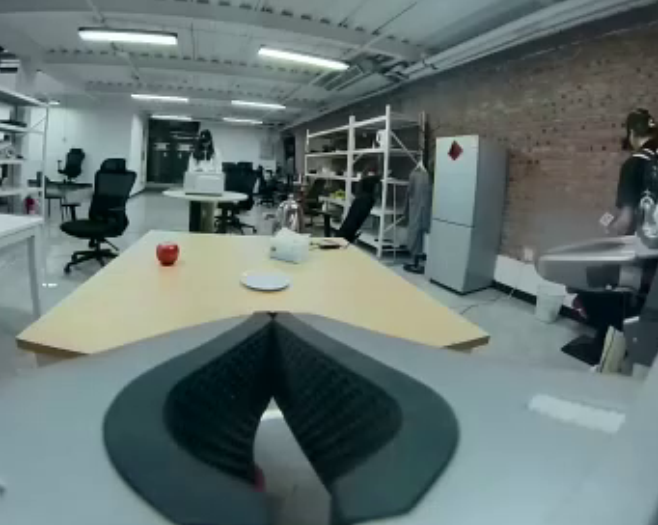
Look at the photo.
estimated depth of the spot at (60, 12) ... 1.4m
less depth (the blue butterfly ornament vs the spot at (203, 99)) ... no blue butterfly ornament visible
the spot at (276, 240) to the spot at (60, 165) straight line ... 6.2m
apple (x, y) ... (168, 253)
